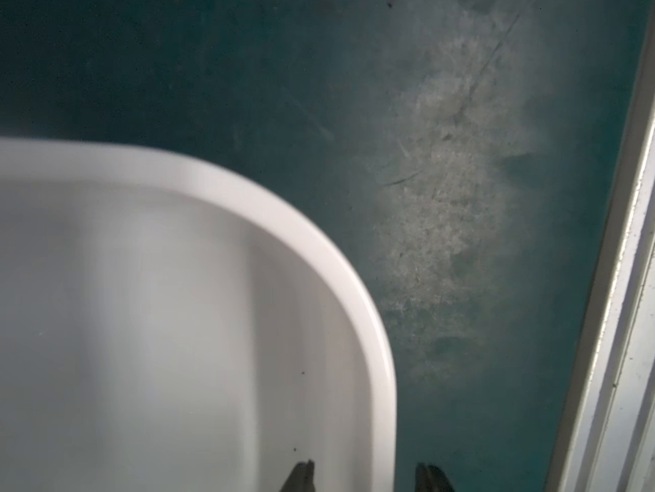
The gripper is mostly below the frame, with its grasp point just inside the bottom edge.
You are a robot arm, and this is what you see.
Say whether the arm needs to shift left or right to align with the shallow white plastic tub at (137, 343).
left
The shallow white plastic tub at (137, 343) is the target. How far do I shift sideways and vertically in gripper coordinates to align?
7.9cm to the left; 2.2cm up
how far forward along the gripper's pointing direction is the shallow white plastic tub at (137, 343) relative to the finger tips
around 3.4cm
